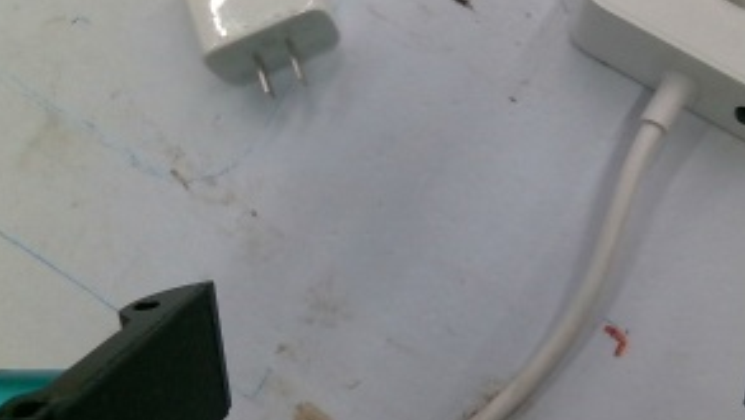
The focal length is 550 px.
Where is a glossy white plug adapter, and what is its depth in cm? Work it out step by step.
Location: (263, 29)
Edge pixels: (199, 42), (336, 42)
Apparent size = 336 − 199 = 137 px
Real size ≈ 4.7 cm
Depth = focal length × real size / apparent size = 550 × 4.7 / 137 = 18.9 cm
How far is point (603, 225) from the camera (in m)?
0.19
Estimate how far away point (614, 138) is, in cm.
19.7
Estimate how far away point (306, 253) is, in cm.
20.7
